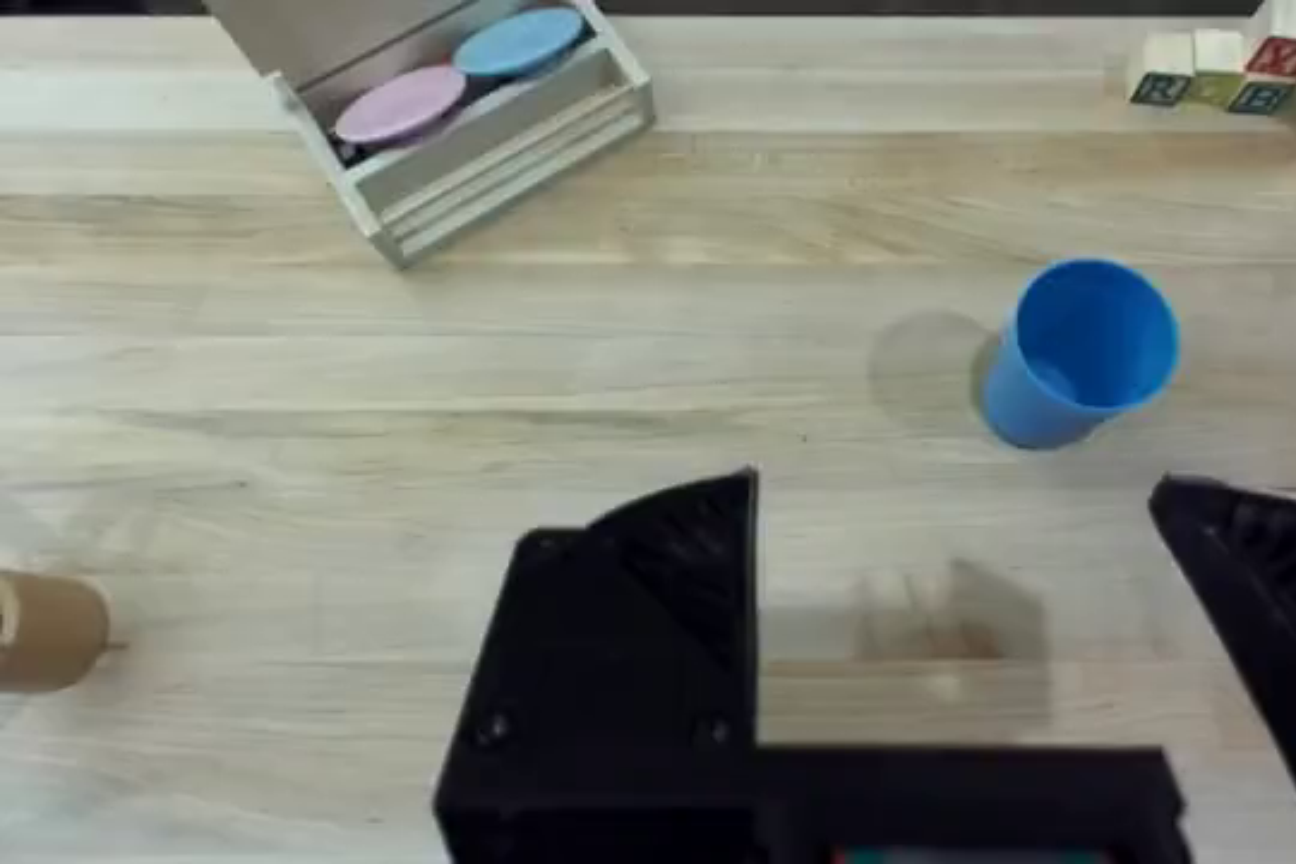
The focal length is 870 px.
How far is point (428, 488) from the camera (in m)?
0.513
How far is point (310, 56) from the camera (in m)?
0.549
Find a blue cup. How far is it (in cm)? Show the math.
Position in the image: (1086, 354)
Opposite edges: (977, 402), (1163, 296)
Apparent size = √((1163 - 977)² + (402 - 296)²) = 214 px
Physical size ≈ 11.3 cm
Depth = focal length · physical size / apparent size = 870 · 11.3 / 214 = 45.9 cm
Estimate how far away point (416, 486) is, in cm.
51.4
